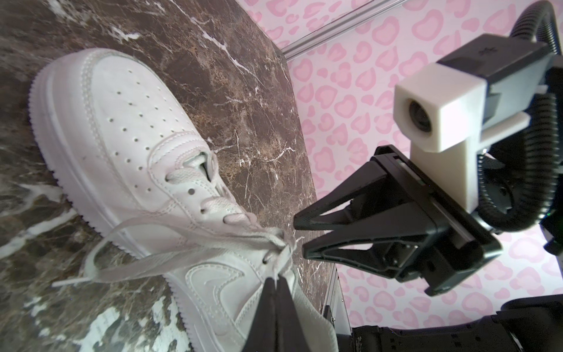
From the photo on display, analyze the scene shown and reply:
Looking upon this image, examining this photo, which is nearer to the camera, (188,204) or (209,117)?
(188,204)

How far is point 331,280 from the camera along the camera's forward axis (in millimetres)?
654

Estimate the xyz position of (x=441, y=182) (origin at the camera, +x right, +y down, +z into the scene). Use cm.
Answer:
(11.6, 0.5, 13.5)

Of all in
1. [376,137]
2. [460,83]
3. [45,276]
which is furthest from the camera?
[376,137]

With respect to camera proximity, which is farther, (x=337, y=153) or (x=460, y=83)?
(x=337, y=153)

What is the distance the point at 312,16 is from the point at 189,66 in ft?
1.613

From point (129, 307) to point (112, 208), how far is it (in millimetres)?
77

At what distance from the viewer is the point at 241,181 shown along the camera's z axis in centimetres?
29.8

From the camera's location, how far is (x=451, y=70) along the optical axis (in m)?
0.091

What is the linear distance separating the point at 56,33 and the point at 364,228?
244mm

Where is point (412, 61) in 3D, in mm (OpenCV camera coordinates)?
(415, -319, 587)

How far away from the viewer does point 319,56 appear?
26.69 inches

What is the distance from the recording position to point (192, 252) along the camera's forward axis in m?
0.122

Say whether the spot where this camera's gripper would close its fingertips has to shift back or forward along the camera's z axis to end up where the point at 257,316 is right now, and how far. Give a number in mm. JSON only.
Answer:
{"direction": "back", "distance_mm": 25}

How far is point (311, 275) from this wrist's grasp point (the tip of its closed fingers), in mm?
455

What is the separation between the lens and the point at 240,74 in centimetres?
35.9

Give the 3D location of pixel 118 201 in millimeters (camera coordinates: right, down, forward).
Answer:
(-91, 14, 115)

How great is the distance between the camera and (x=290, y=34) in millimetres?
615

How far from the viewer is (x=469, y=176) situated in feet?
0.358

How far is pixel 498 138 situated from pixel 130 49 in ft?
0.885

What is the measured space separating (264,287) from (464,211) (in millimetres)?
134

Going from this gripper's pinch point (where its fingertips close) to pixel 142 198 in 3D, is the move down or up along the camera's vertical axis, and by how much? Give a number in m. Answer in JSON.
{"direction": "up", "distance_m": 0.038}

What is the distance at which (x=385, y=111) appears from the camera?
0.634 m

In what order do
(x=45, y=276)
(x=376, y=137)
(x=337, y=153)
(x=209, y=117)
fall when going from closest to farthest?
(x=45, y=276)
(x=209, y=117)
(x=376, y=137)
(x=337, y=153)

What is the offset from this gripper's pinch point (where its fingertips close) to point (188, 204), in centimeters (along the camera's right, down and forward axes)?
(-5.1, -3.4, 2.7)

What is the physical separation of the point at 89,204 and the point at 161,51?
0.168 m
